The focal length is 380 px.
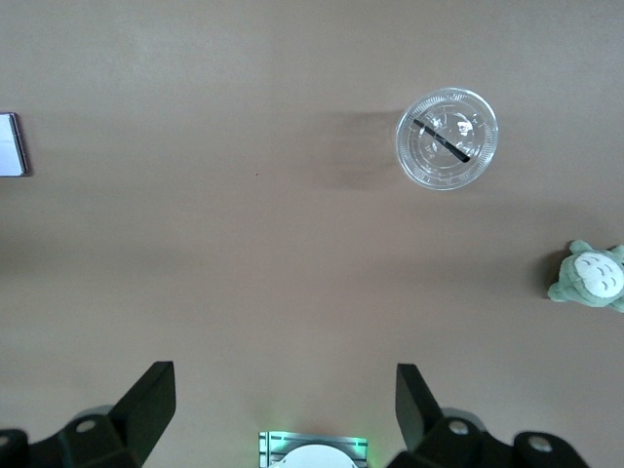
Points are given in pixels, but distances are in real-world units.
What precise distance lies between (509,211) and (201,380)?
1.854 feet

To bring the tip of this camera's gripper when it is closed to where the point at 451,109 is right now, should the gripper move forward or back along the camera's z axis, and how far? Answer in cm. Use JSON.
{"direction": "forward", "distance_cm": 20.0}

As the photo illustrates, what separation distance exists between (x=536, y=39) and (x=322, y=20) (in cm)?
26.5

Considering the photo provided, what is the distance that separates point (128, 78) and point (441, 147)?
0.412 meters

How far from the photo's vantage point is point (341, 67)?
0.481 metres

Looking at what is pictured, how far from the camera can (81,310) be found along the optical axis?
0.617m

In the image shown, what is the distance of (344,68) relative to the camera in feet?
1.578

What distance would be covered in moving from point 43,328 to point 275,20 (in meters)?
0.613

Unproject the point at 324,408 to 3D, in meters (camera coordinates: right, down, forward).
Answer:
(0.017, 0.302, 0.658)

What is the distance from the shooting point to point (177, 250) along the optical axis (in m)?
0.574

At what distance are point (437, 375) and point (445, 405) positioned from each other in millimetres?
63

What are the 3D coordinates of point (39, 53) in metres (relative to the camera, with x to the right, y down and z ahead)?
(-0.362, -0.240, 0.492)

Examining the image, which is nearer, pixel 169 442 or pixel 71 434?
pixel 71 434

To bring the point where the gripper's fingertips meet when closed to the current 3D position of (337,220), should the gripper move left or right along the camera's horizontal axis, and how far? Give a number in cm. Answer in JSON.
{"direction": "right", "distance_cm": 4.5}

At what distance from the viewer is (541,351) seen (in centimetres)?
60.0

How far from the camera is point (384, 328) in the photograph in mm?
600

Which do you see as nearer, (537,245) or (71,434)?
(71,434)

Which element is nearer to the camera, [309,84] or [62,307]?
[309,84]

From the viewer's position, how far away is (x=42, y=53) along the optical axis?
49.2cm

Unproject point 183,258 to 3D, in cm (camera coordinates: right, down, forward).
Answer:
(-20.1, 3.6, 57.8)

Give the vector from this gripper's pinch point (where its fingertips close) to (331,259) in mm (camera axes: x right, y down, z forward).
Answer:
(37, -23, 403)

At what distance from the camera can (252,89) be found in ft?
1.622

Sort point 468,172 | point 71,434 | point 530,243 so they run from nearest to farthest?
point 71,434, point 468,172, point 530,243

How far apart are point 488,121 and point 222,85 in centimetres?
33.0

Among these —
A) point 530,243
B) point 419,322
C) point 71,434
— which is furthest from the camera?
point 419,322

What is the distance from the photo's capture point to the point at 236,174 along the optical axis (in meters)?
0.532

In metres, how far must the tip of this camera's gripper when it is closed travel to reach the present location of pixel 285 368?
0.500
